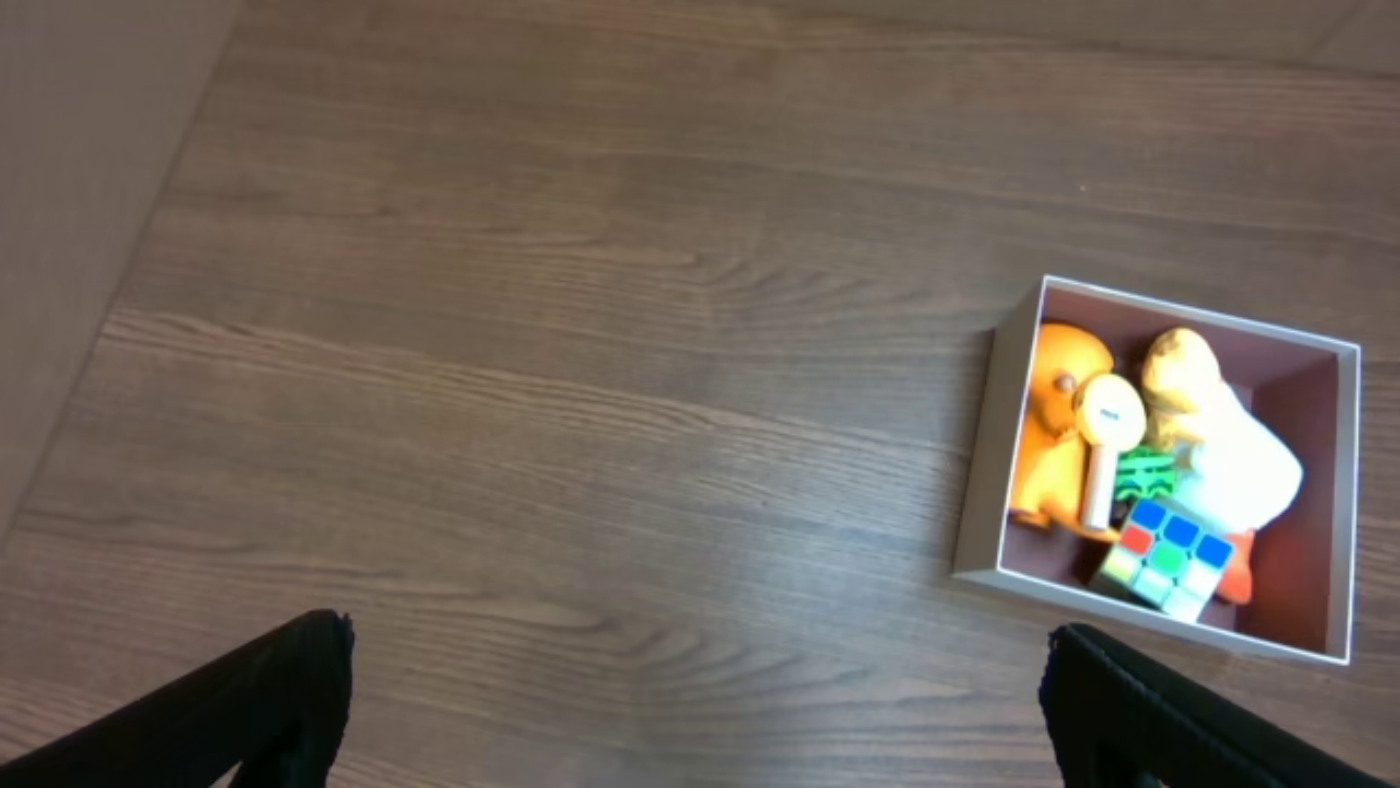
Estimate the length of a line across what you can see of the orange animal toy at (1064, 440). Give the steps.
Actual size ≈ 13.4 cm
Endpoints: (1064, 325), (1064, 526)
Size in the image = 526 - 325 = 201 px
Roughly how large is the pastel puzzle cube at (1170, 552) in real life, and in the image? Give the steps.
Actual size ≈ 5.7 cm
Endpoints: (1146, 601), (1187, 519)
Size in the image = √((1187 - 1146)² + (601 - 519)²) = 92 px
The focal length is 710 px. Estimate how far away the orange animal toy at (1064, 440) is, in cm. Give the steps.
Distance from the camera = focal length × actual size / size in the image = 710 × 13.4 / 201 = 47.3 cm
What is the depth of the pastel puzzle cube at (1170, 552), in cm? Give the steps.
Distance from the camera = focal length × actual size / size in the image = 710 × 5.7 / 92 = 44.0 cm
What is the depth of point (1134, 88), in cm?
59.2
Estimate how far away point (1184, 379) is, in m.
0.444
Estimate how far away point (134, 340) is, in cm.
56.6
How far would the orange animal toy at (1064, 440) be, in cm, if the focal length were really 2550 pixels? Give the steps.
Distance from the camera = focal length × actual size / size in the image = 2550 × 13.4 / 201 = 170.0 cm
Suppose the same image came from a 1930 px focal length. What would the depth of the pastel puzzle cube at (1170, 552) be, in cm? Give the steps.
Distance from the camera = focal length × actual size / size in the image = 1930 × 5.7 / 92 = 119.6 cm
